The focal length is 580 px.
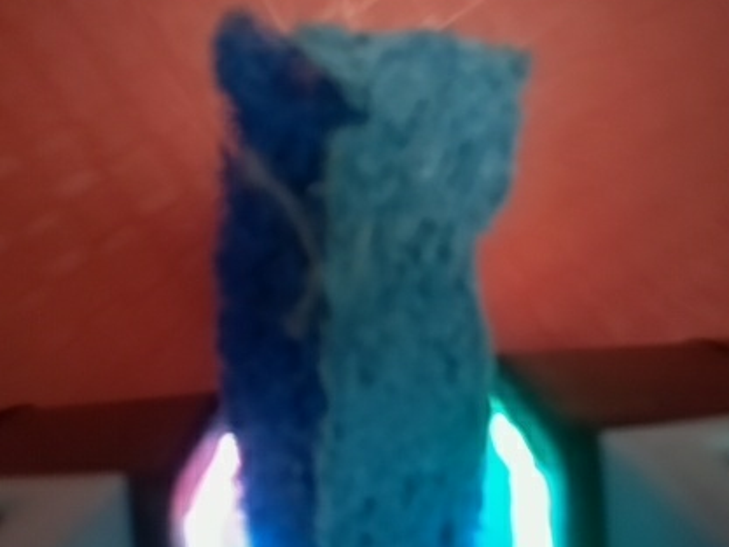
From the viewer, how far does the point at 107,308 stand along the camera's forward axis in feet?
0.27

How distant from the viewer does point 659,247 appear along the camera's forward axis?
0.289 ft

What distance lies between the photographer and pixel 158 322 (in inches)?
3.31

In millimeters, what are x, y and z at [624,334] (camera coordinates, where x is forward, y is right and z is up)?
(90, 41, -10)

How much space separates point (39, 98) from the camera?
7.7 cm

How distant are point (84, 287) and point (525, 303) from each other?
6.5cm

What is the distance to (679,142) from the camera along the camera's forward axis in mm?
85

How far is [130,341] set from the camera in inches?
3.33

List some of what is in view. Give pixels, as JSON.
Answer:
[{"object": "sponge", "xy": [374, 331]}]

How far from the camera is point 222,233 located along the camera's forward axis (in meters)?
0.08

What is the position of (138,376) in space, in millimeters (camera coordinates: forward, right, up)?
(86, -33, -15)

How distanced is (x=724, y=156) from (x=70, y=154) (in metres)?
0.10

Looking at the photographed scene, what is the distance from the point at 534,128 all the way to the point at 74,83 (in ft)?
0.21

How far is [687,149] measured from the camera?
85 millimetres

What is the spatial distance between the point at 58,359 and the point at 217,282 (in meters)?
0.03
